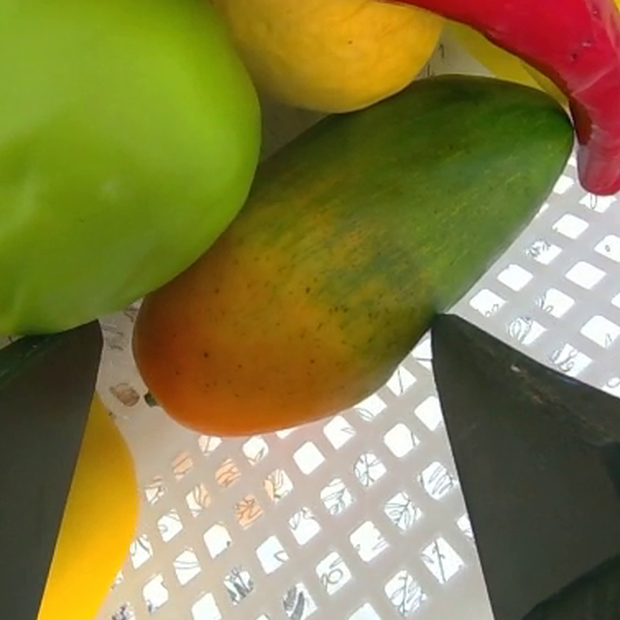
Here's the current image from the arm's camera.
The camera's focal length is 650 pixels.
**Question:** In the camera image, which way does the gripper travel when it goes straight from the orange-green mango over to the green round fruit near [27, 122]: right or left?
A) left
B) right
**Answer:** A) left

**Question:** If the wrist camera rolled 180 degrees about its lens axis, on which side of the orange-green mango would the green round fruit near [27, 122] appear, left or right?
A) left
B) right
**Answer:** B) right

